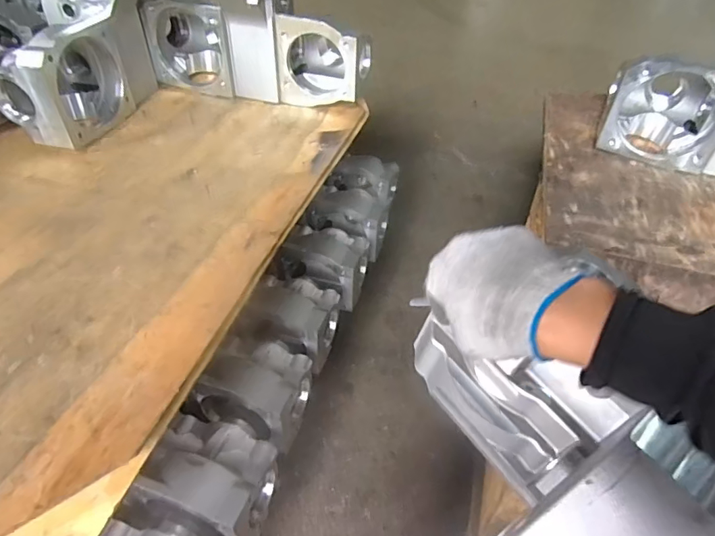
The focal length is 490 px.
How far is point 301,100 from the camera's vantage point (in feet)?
3.411

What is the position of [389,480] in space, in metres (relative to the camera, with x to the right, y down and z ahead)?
(0.064, 0.422, 0.990)

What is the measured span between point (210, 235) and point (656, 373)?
0.610 metres

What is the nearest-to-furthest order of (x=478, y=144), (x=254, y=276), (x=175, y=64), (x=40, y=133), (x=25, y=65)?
(x=254, y=276), (x=25, y=65), (x=40, y=133), (x=175, y=64), (x=478, y=144)

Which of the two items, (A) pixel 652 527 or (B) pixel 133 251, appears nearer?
(A) pixel 652 527

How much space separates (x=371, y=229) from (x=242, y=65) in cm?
43.4

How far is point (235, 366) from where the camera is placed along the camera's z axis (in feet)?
2.593

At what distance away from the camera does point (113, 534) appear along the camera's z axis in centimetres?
66.1

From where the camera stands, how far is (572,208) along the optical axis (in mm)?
815

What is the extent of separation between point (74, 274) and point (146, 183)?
220 mm

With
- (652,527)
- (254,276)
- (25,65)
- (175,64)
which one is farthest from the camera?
(175,64)

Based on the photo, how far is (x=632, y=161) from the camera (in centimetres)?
92.0

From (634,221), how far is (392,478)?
25.80 inches

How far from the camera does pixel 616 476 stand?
13.27 inches

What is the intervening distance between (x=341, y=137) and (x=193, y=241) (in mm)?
374

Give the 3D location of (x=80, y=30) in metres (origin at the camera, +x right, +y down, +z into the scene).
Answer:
(-0.482, -0.415, 0.855)

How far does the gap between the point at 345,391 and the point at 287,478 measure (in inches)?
8.78

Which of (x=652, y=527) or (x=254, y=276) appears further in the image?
(x=254, y=276)

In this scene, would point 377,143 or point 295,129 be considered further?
point 377,143

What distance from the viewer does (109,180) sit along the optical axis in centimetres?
83.7

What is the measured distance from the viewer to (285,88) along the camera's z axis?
102.6cm

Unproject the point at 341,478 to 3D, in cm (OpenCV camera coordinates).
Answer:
(-3.1, 41.9, 99.3)

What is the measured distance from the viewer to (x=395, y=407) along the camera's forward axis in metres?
1.105
